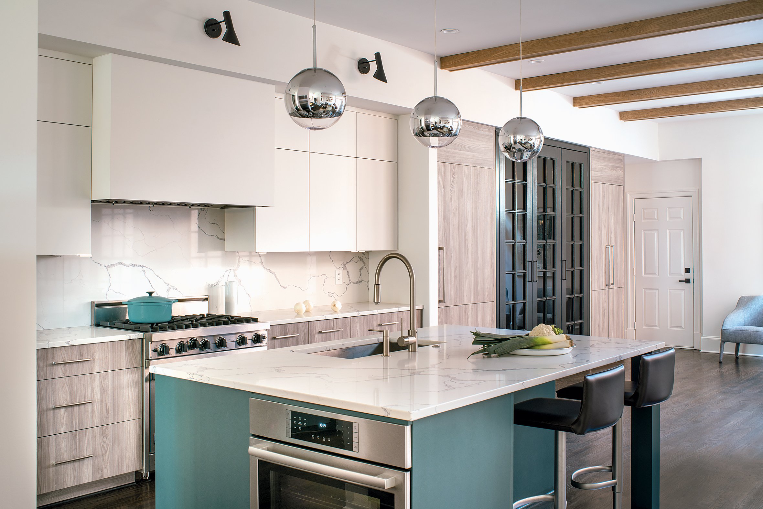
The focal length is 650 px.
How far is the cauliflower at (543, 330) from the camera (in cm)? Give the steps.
Opposite edges: (528, 334), (555, 333)
True size ≈ 12.8 cm
Size in pixels = √((555 − 528)² + (334 − 333)²) = 27 px
Depth = focal length × true size / size in pixels = 650 × 12.8 / 27 = 308.1 cm
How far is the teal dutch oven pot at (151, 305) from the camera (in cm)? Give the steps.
Opposite edges: (126, 301), (177, 301)
True size ≈ 30.1 cm
Size in pixels = 177 − 126 = 51 px
Depth = focal length × true size / size in pixels = 650 × 30.1 / 51 = 383.6 cm
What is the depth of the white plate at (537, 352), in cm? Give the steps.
Opposite edges: (508, 352), (570, 350)
True size ≈ 27.7 cm
Size in pixels = √((570 − 508)² + (352 − 350)²) = 62 px
Depth = focal length × true size / size in pixels = 650 × 27.7 / 62 = 290.4 cm
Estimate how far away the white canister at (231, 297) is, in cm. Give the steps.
Opposite edges: (230, 280), (230, 314)
True size ≈ 24.1 cm
Size in pixels = 314 − 280 = 34 px
Depth = focal length × true size / size in pixels = 650 × 24.1 / 34 = 460.7 cm
